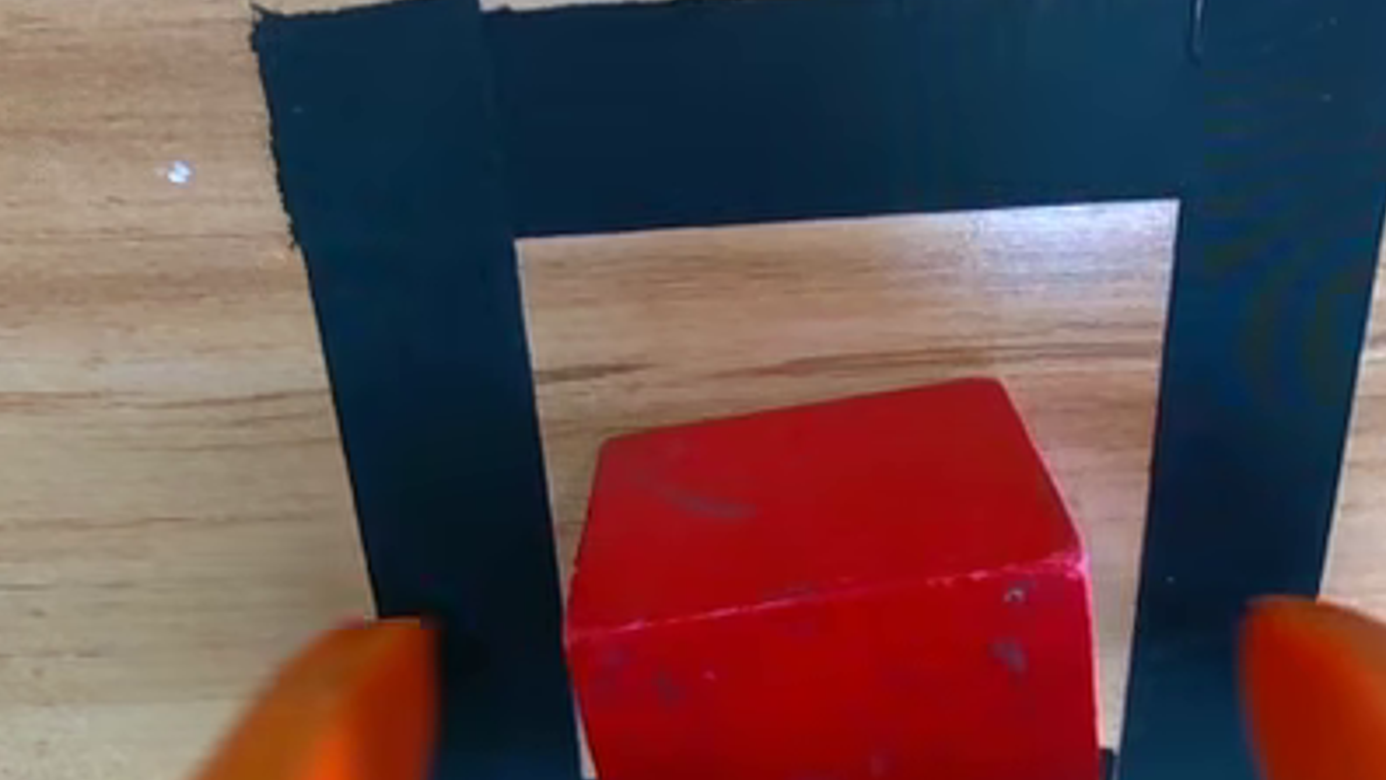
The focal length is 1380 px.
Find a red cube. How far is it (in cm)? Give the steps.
Location: (831, 599)
Endpoints: (585, 727), (1095, 661)
Size in pixels = sqrt((1095 - 585)^2 + (727 - 661)^2) = 514 px
Real size ≈ 3.9 cm
Depth = focal length * real size / size in pixels = 1380 * 3.9 / 514 = 10.5 cm
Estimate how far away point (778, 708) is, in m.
0.105
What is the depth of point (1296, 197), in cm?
12.8
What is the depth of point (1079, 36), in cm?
12.1
